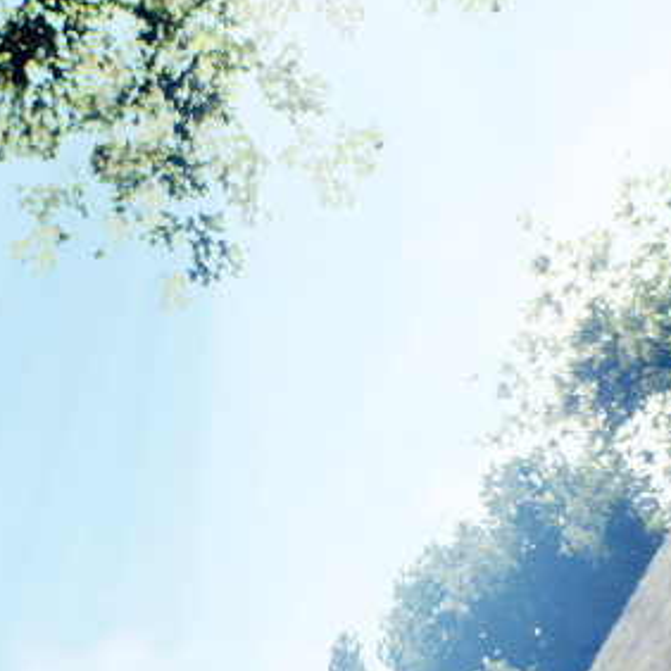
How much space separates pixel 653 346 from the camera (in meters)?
41.9

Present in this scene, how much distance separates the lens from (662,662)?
15.6m

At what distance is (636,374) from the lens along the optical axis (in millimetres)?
43078

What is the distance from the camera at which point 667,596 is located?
1745cm

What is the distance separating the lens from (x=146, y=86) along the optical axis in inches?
467
